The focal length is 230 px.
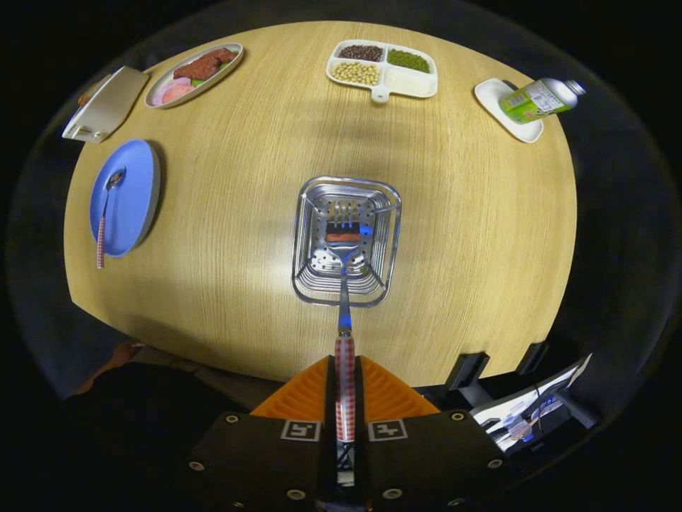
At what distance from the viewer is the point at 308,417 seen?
0.073 meters

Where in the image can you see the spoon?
[105,213]

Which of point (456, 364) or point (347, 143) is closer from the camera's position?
point (347, 143)

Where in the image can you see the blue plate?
[133, 192]

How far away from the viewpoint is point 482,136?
238 millimetres

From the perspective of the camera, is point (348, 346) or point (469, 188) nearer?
point (348, 346)

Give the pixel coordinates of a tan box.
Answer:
(106, 104)

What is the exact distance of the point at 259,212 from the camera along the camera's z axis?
0.255m

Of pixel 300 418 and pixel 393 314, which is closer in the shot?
pixel 300 418

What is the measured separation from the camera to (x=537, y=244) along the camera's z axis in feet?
0.875

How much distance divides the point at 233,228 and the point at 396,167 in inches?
8.21

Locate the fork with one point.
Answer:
[344,284]

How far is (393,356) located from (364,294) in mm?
117

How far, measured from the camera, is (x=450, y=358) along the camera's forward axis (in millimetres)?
289

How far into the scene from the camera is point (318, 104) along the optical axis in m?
0.233

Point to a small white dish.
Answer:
[496,99]

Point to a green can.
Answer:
(538, 98)

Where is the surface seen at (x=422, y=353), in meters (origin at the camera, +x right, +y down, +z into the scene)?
(0.114, 0.155, 0.286)

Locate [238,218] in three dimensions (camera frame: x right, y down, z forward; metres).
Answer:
(-0.122, -0.052, 0.256)

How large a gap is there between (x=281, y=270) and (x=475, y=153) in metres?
0.305

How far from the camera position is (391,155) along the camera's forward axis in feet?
0.807

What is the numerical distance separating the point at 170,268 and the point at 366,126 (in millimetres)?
334

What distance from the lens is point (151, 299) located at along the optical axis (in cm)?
27.2
